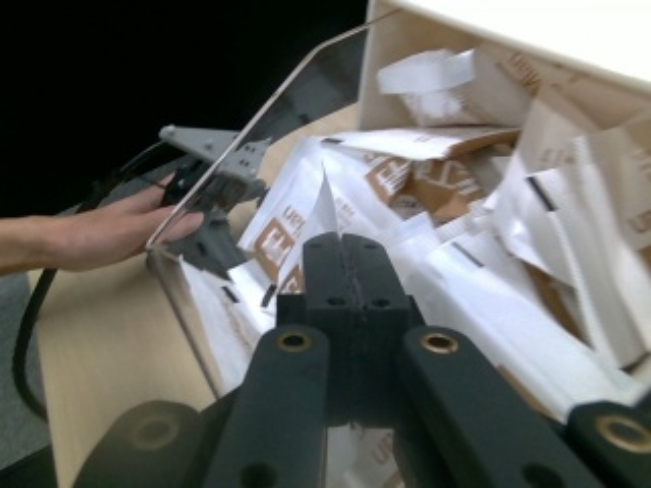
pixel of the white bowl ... Not found
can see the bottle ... 0
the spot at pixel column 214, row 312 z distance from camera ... 6 in
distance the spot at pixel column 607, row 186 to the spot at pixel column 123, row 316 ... 15 in
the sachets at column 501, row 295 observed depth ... 4 in
